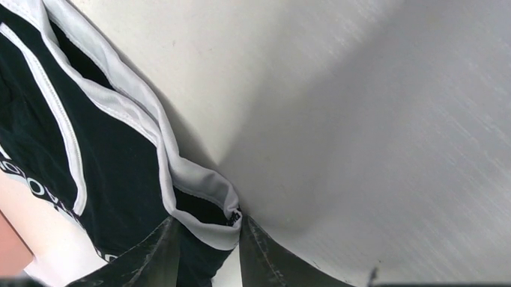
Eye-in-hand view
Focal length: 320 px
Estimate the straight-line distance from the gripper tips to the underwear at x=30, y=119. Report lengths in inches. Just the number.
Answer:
5.1
